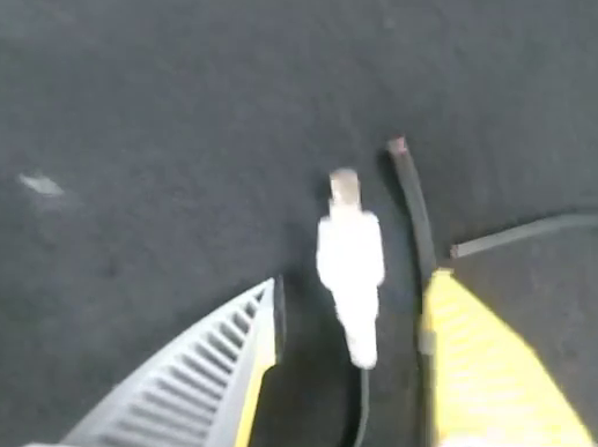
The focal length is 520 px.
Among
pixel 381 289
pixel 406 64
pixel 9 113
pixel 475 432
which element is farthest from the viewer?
pixel 381 289

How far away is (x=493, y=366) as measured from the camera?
3.86 inches

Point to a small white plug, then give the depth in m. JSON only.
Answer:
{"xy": [349, 265], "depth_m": 0.129}

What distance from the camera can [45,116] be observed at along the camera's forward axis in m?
0.111

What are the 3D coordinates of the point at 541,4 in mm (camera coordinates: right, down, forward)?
(64, -58, 137)

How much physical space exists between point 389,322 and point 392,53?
0.077 metres

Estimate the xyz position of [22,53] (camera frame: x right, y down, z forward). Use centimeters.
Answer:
(-5.5, -3.4, 10.6)

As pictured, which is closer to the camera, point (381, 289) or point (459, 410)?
point (459, 410)

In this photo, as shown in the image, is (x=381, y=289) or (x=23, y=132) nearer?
(x=23, y=132)

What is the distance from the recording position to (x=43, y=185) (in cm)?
11.5

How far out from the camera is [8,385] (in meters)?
0.127

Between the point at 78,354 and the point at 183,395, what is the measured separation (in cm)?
5.0

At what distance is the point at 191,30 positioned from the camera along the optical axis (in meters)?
0.114

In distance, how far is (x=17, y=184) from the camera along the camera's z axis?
113mm

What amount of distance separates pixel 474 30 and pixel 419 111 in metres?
0.024

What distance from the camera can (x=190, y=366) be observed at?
9.9cm

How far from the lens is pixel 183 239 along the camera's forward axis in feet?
0.422

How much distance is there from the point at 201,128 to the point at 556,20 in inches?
3.91
